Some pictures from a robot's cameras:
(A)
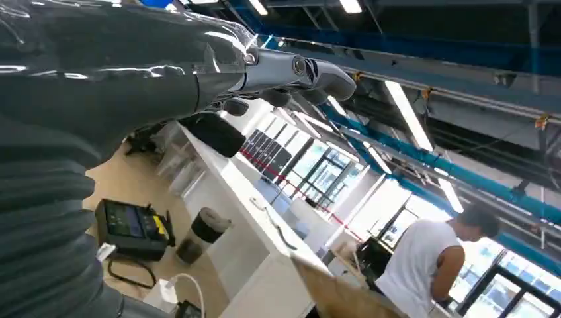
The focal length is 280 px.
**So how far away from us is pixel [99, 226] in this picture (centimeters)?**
62 centimetres

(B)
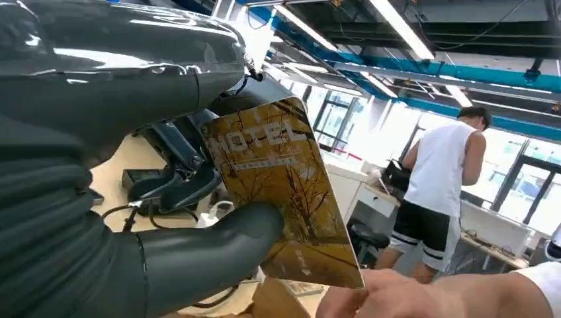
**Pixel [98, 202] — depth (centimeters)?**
56 centimetres

